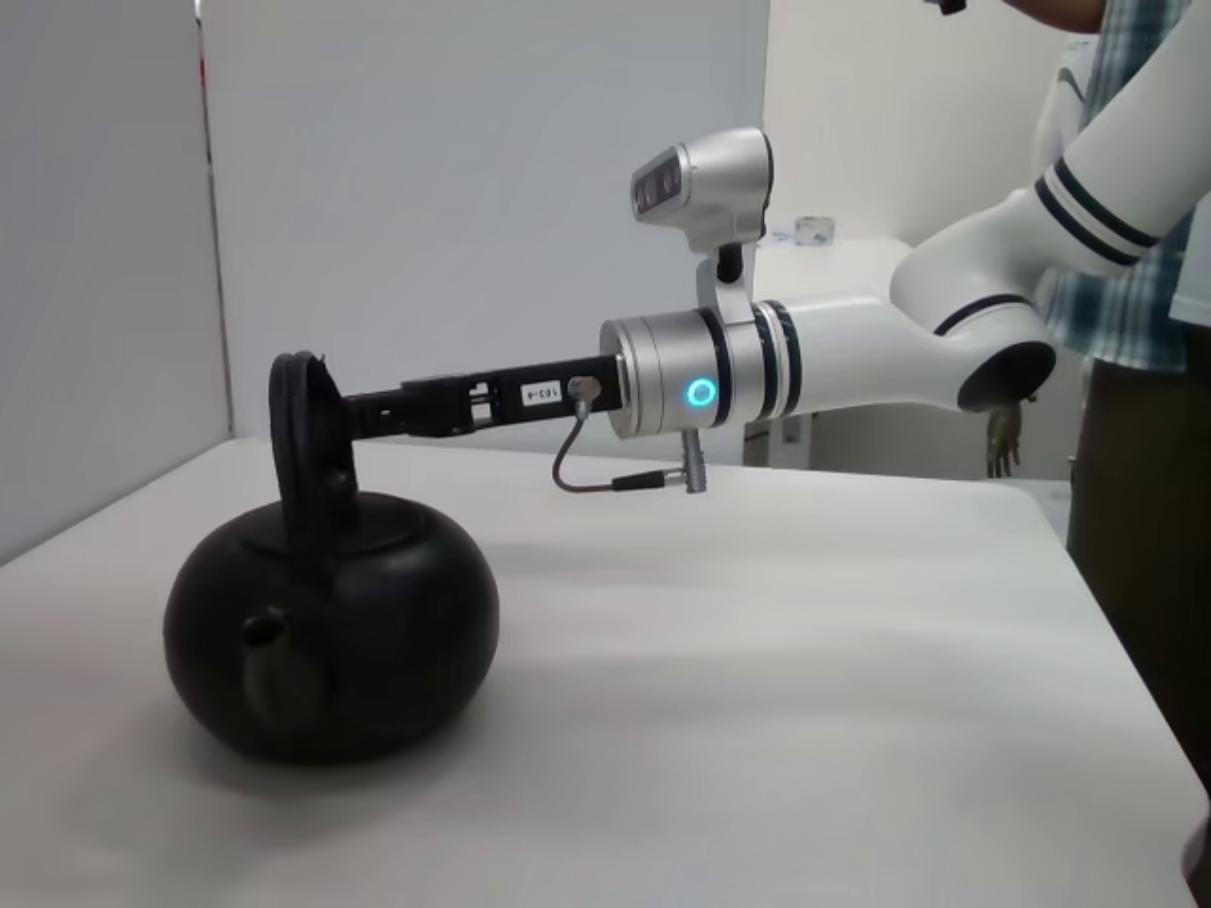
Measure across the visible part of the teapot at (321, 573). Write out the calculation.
Physical span ~ 12.1 cm
Endpoints: (220, 528), (494, 652)
Span in the image = sqrt((494 - 220)**2 + (652 - 528)**2) = 301 px
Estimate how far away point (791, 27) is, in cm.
249.6
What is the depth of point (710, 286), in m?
0.53
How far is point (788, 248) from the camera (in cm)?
252.8
